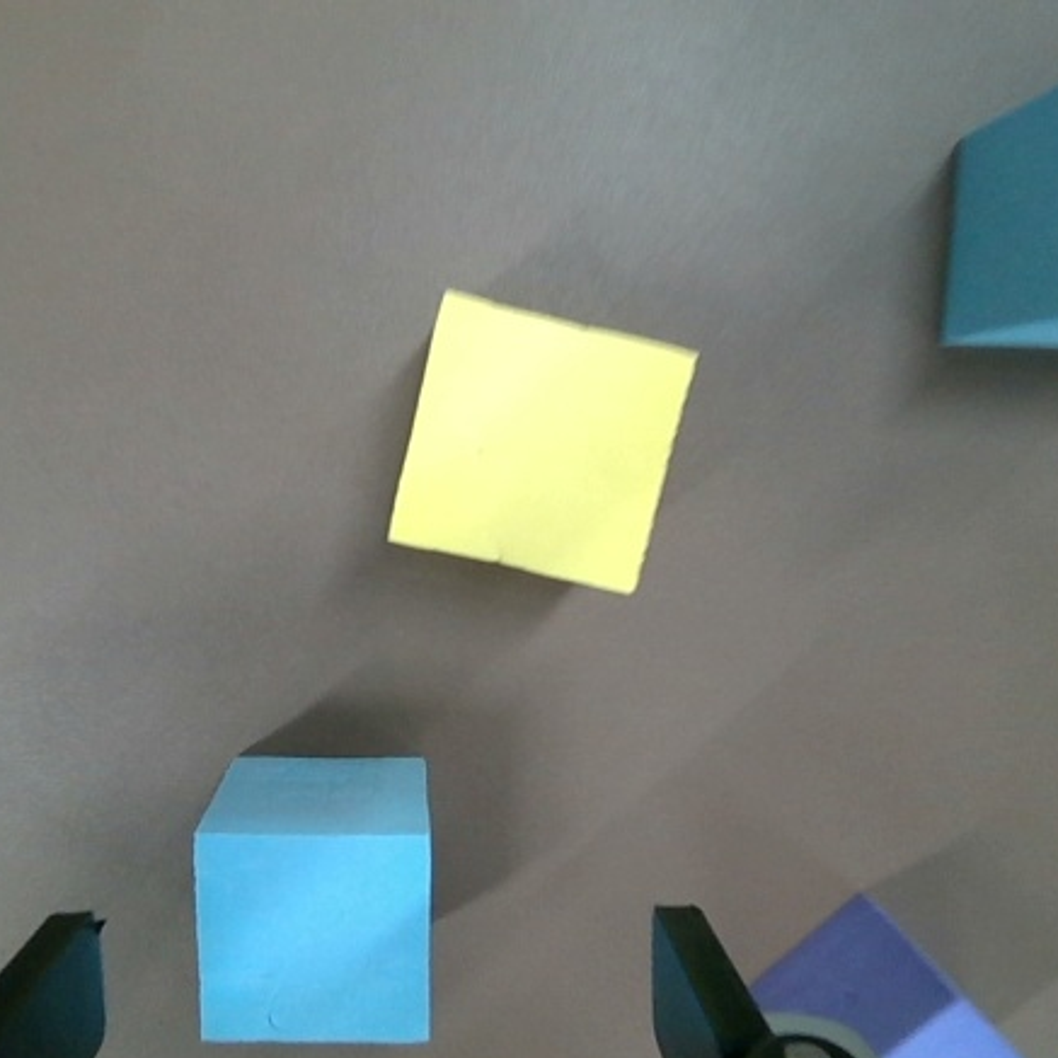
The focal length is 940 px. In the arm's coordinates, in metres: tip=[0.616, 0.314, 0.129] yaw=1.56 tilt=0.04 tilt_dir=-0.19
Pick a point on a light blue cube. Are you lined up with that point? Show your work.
Light blue cube: at (313, 846)
Where the gripper would land: (403, 710)
Gap right in the image ≈ -0.021 m
Gap up in the image ≈ -0.017 m
Image right, in the arm's axes = (cos(yaw), sin(yaw)) = (cos(1.56), sin(1.56)) = (0.011, 1.000)
Image up, in the arm's axes = (-sin(yaw), cos(yaw)) = (-1.000, 0.011)
Move = gap right · image right + gap up · image up = -0.021 · (0.011, 1.000) + (-0.017) · (-1.000, 0.011) = (0.017, -0.021) m
Target = tip + move = (0.616, 0.314) + (0.017, -0.021) = (0.633, 0.293) m
Length of the move = √(0.017² + (-0.021)²) = 0.027 m
Lined up (within 0.02 m)? 0.027 ≥ 0.02, so no
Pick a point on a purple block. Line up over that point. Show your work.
Purple block: at (855, 974)
Where the gripper would land: (403, 710)
Gap right in the image ≈ 0.139 m
Gap up in the image ≈ -0.080 m
Image right, in the arm's axes = (cos(yaw), sin(yaw)) = (cos(1.56), sin(1.56)) = (0.011, 1.000)
Image up, in the arm's axes = (-sin(yaw), cos(yaw)) = (-1.000, 0.011)
Move = gap right · image right + gap up · image up = 0.139 · (0.011, 1.000) + (-0.080) · (-1.000, 0.011) = (0.082, 0.138) m
Target = tip + move = (0.616, 0.314) + (0.082, 0.138) = (0.698, 0.452) m
Length of the move = √(0.082² + 0.138²) = 0.161 m
Lined up to begin with (within 0.02 m)? 0.161 ≥ 0.02, so no
